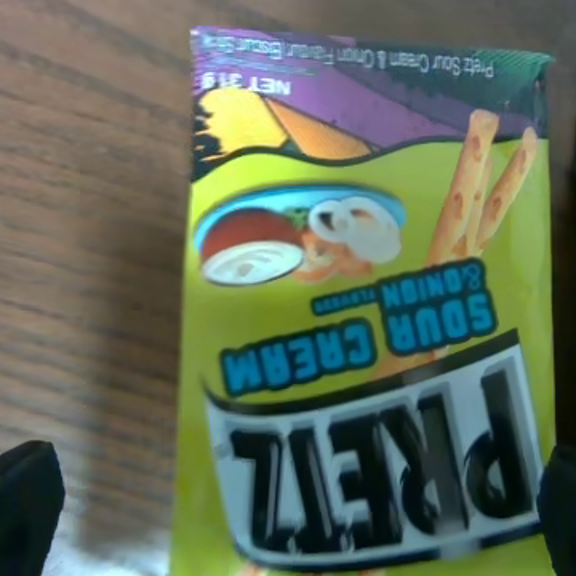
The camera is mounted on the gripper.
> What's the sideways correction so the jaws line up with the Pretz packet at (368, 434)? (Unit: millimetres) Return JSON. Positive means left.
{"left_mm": -14}
